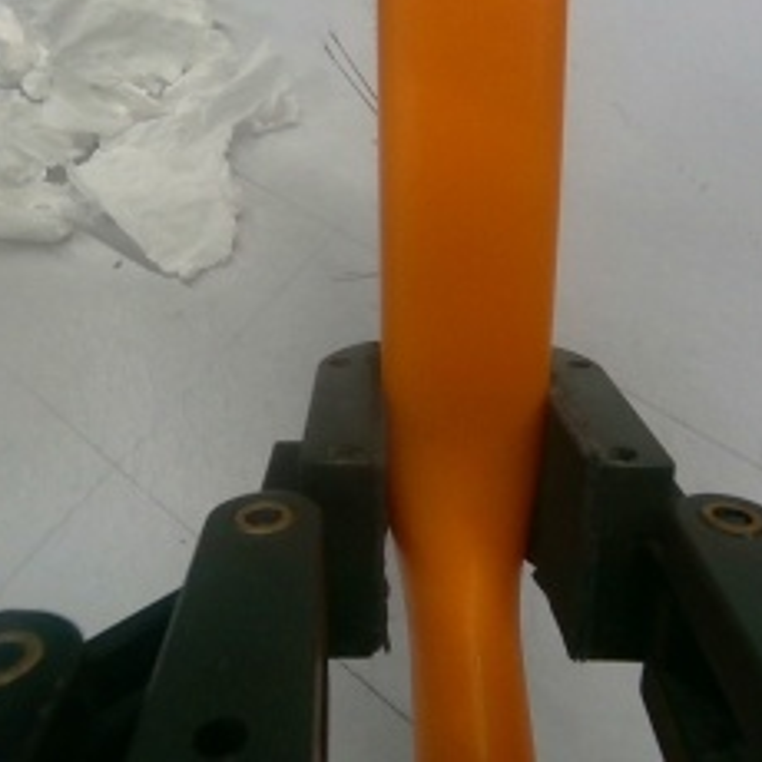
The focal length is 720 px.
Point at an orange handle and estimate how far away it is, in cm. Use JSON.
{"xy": [472, 18], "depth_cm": 7.8}
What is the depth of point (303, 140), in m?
0.233
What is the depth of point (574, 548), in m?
0.079
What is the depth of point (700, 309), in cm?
18.8
